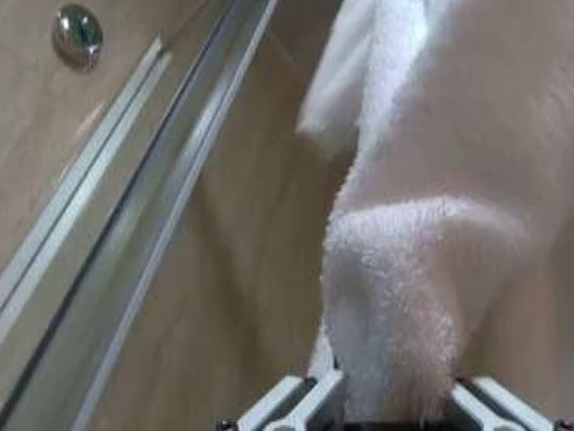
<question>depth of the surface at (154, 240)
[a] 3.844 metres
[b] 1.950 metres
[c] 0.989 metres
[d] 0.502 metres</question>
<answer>[d] 0.502 metres</answer>
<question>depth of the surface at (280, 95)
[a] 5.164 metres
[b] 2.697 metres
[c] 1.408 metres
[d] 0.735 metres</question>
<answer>[c] 1.408 metres</answer>
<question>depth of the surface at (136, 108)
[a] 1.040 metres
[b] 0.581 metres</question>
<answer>[a] 1.040 metres</answer>
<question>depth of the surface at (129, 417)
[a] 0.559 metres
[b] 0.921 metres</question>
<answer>[b] 0.921 metres</answer>
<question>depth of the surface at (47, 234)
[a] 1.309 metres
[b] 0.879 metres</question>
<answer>[b] 0.879 metres</answer>
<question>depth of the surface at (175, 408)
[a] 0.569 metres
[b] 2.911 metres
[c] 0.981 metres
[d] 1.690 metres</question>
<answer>[c] 0.981 metres</answer>
